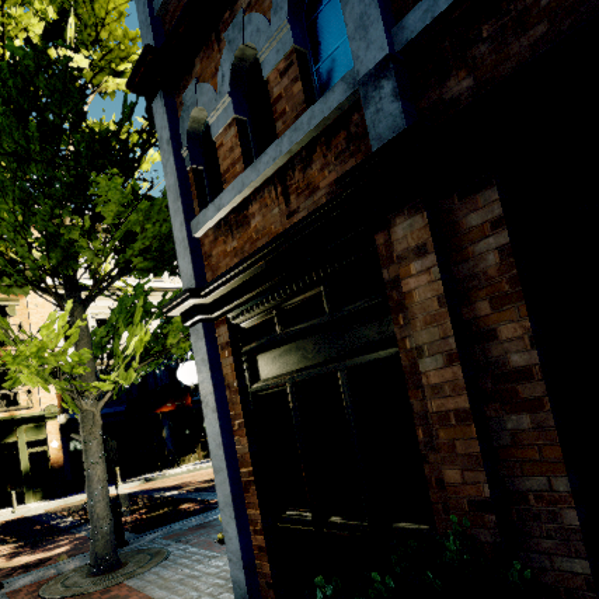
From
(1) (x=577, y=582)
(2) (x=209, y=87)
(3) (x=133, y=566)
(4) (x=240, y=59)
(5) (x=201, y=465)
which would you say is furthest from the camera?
(5) (x=201, y=465)

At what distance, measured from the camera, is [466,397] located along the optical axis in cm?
256

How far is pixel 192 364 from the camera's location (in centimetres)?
548

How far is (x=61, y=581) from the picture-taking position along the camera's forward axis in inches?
261

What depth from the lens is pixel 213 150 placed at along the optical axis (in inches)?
215

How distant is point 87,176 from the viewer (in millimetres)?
7458

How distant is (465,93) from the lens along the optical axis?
2825 mm

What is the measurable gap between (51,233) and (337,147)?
4.99 metres

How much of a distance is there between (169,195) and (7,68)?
121 inches

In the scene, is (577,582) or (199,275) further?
(199,275)

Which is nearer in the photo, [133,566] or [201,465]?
[133,566]

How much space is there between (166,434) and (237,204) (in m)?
22.4

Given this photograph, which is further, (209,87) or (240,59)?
(209,87)

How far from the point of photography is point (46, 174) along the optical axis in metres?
6.91

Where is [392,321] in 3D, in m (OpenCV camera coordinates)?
(0.72, 0.19, 3.45)

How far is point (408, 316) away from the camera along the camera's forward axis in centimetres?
289

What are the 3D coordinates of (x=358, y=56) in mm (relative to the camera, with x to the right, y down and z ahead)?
(413, -1630, 3287)

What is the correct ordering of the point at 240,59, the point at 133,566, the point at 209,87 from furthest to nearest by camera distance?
1. the point at 133,566
2. the point at 209,87
3. the point at 240,59

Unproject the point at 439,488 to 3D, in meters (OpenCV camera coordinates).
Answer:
(0.95, 1.28, 2.84)

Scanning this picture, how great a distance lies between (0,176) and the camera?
6.51 m

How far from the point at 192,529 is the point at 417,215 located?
8072mm

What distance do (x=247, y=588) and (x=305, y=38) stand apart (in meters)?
5.26

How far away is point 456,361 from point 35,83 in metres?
7.04
